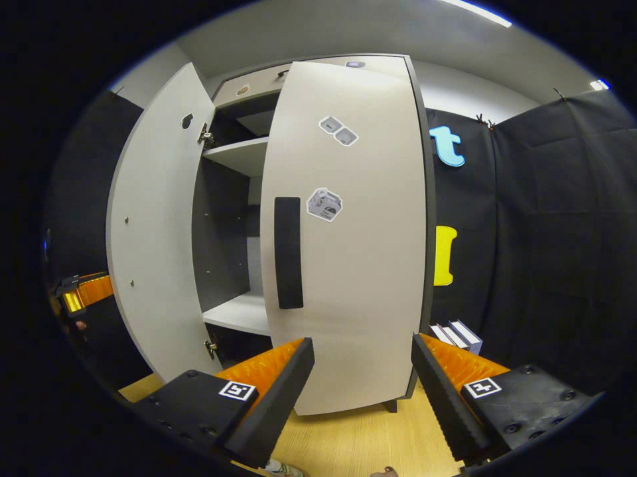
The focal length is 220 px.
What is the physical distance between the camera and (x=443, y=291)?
824 millimetres

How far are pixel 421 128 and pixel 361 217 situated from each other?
8.89 inches

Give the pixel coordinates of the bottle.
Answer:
[279,468]

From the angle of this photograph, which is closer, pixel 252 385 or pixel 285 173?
pixel 252 385

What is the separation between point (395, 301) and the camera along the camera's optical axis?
0.994 ft

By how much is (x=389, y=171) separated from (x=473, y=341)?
0.492 m

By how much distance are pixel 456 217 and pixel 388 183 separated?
74.6 cm

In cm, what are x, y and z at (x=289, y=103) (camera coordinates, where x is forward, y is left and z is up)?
(27.8, 6.1, 25.0)

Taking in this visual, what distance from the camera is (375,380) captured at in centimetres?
30.7

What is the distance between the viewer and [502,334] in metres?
0.647

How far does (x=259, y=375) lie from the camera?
0.285ft

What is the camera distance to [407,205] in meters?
0.298

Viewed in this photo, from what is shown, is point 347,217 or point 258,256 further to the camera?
point 258,256

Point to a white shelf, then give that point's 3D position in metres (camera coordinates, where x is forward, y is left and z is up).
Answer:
(234, 311), at (0.486, 0.224, -0.207)

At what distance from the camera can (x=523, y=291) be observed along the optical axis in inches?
23.24

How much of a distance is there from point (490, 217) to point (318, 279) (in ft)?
3.271

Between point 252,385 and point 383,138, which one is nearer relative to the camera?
point 252,385

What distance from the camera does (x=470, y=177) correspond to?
812 mm

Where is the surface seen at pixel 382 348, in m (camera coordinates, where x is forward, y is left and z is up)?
(0.305, -0.101, -0.215)
